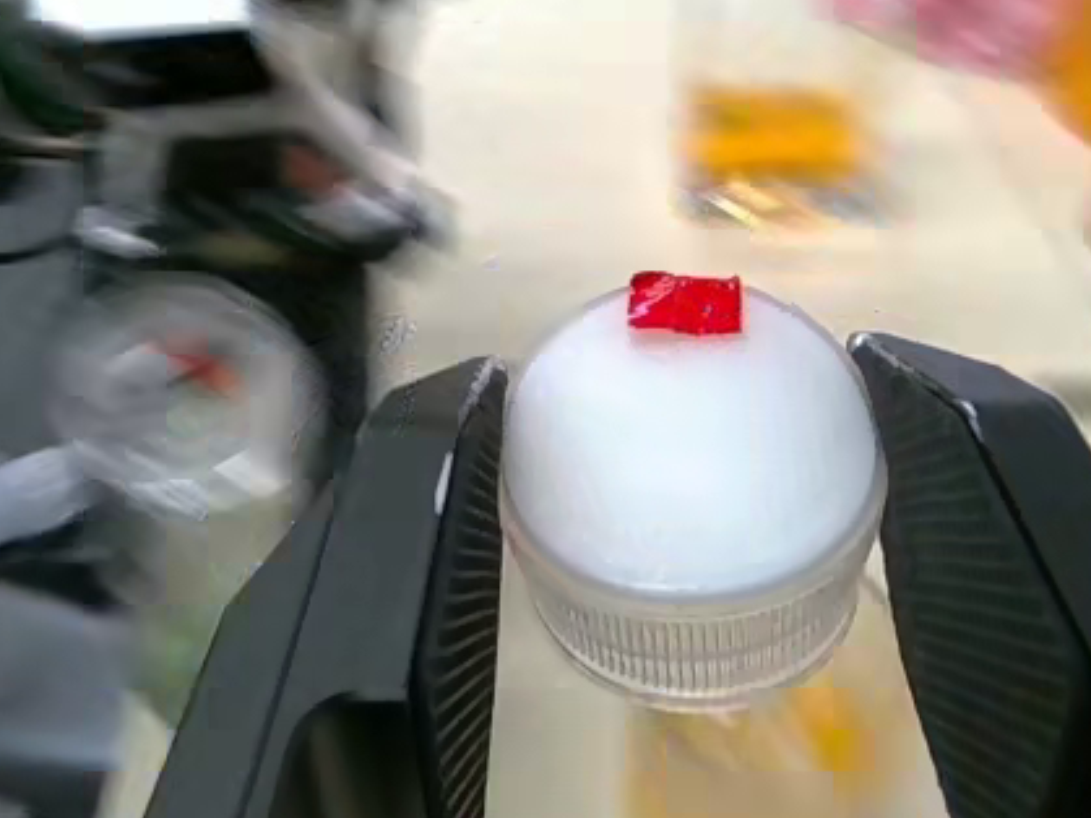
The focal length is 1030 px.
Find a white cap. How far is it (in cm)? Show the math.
Pixel: (691, 480)
Edge pixels: (503, 498), (881, 498)
Size in pixels = 881 − 503 = 378 px
Actual size ≈ 3.4 cm
Depth = focal length × actual size / size in pixels = 1030 × 3.4 / 378 = 9.3 cm
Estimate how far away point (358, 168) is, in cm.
23.6
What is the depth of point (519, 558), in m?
0.094
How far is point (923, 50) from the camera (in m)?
0.603
